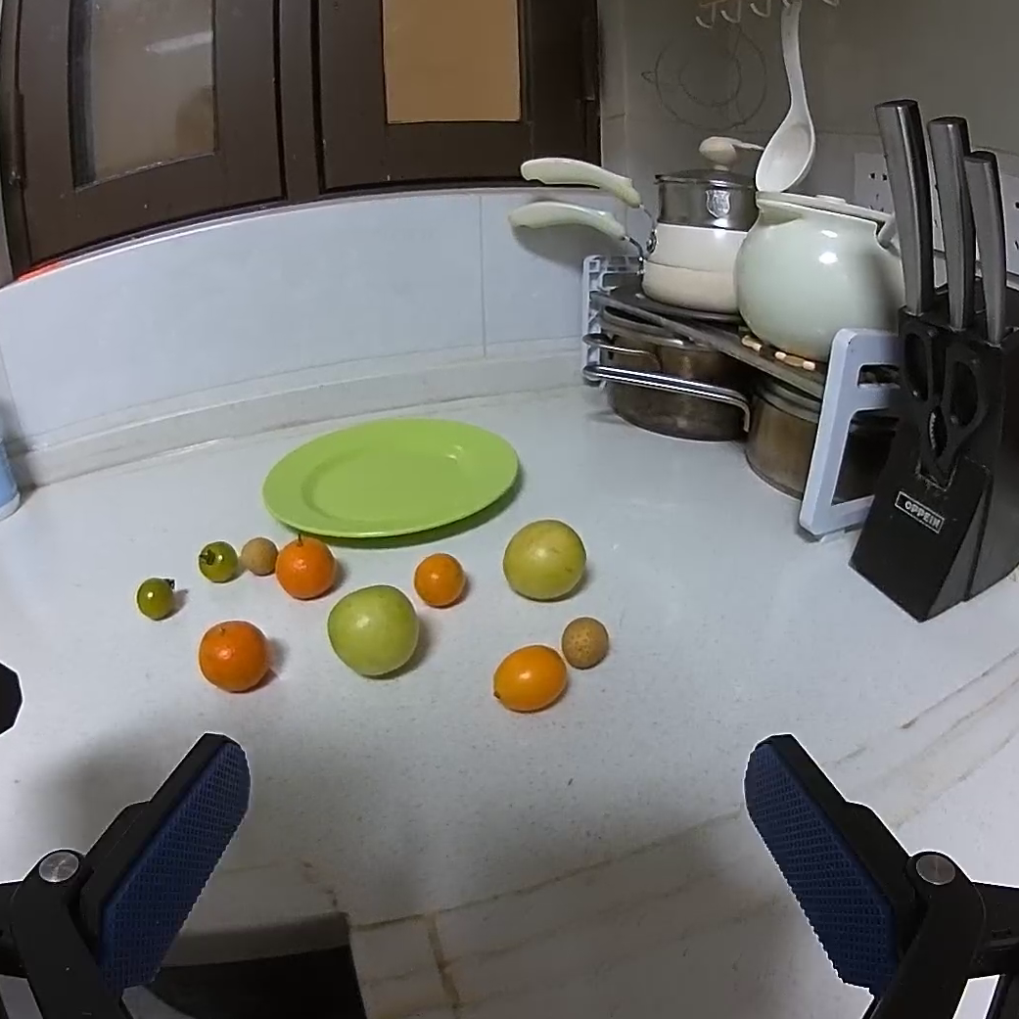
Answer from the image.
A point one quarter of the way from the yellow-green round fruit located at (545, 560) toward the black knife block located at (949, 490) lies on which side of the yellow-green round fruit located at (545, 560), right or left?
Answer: right
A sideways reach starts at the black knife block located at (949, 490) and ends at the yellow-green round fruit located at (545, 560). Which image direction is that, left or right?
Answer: left
